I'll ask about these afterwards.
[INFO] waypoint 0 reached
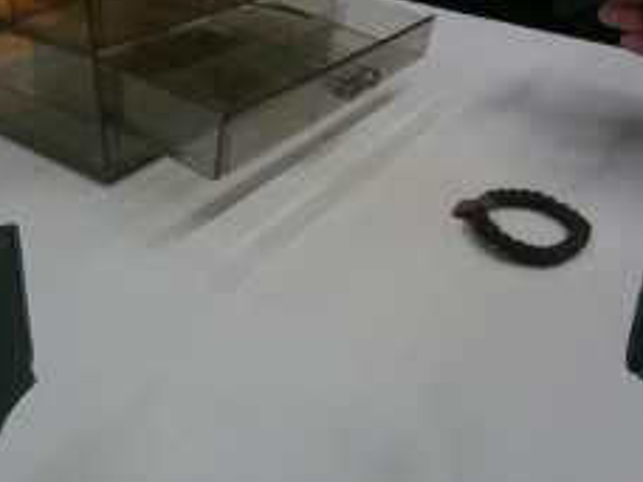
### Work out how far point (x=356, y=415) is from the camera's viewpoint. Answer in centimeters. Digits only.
21.3

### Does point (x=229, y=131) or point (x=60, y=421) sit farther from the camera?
point (x=229, y=131)

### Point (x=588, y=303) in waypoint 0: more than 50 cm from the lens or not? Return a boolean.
False

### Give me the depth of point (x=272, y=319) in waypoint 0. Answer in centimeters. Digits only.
24.5

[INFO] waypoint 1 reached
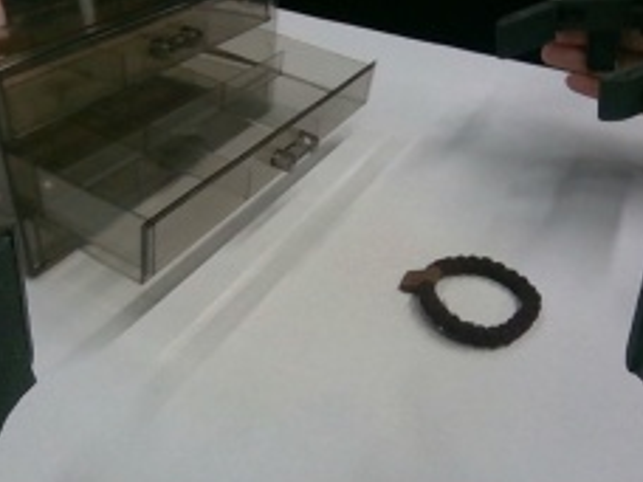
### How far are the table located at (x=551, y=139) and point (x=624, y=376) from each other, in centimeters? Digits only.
22.6

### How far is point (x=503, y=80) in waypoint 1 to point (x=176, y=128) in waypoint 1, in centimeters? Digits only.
32.7

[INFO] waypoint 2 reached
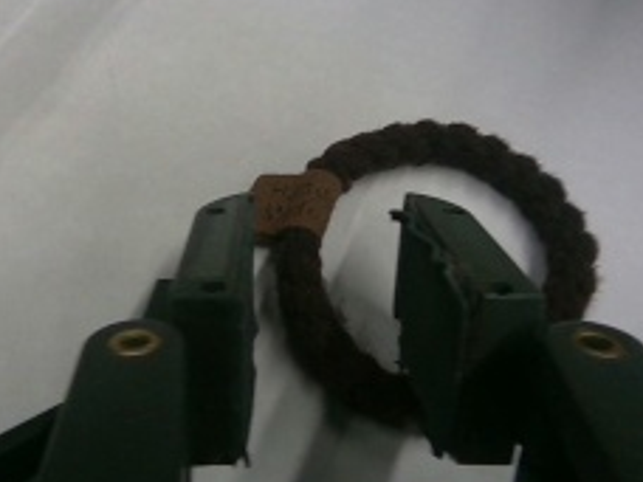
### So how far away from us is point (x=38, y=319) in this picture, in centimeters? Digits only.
10.2

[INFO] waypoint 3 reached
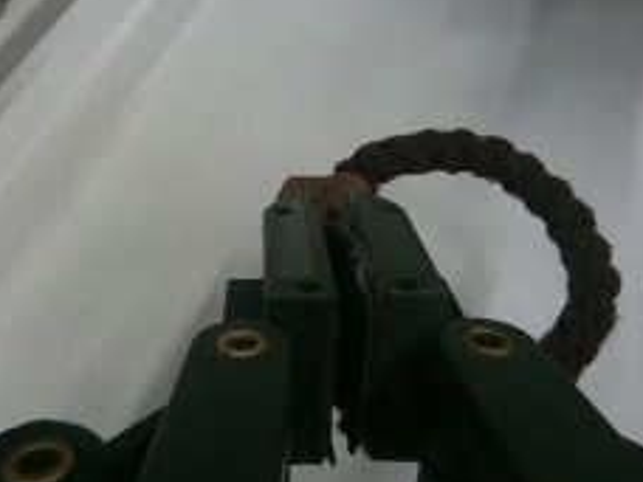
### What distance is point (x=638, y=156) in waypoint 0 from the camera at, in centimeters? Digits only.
39.9

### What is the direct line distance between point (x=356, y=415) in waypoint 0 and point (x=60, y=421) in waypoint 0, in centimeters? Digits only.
9.9

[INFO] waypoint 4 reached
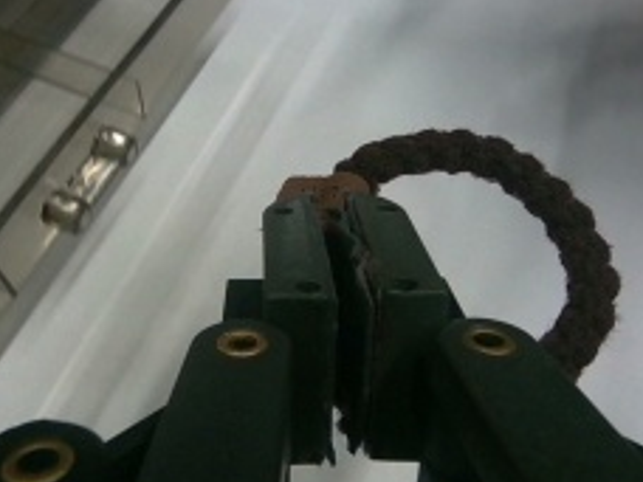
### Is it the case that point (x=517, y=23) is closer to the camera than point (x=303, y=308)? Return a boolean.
False

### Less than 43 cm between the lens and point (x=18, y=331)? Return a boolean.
True

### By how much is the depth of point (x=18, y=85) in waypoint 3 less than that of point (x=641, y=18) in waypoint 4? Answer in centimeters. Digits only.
9.7

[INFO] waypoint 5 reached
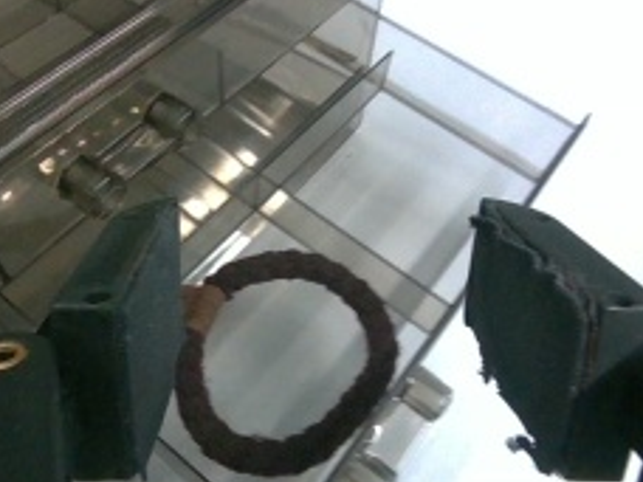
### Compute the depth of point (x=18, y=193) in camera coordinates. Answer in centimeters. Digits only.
11.4

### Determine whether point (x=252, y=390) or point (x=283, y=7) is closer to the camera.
point (x=283, y=7)

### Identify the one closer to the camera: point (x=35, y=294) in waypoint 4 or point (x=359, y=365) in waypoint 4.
point (x=359, y=365) in waypoint 4

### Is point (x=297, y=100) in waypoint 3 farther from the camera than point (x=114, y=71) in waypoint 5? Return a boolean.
True

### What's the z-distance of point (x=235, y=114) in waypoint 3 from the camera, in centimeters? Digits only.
17.9

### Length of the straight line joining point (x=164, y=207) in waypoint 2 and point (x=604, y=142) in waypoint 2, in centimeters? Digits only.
9.4

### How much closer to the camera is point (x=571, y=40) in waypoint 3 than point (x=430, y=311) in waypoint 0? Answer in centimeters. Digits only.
5.7

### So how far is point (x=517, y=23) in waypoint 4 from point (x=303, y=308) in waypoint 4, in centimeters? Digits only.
23.6

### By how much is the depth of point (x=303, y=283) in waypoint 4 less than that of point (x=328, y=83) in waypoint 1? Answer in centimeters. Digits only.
33.1

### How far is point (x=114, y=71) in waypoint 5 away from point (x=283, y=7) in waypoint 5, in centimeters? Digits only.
5.7

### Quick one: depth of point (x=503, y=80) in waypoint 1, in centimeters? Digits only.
54.5

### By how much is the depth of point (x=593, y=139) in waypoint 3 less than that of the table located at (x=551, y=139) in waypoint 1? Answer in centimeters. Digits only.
27.2

